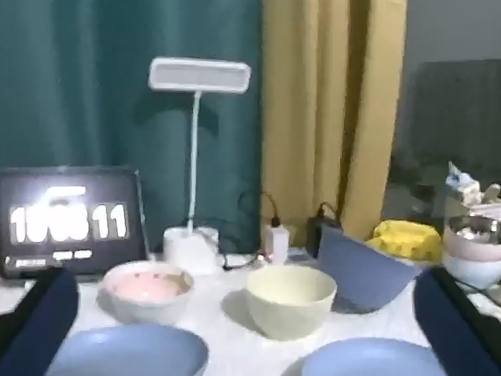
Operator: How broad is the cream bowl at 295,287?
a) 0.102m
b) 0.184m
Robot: a
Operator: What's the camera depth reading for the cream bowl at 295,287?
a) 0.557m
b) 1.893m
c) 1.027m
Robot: a
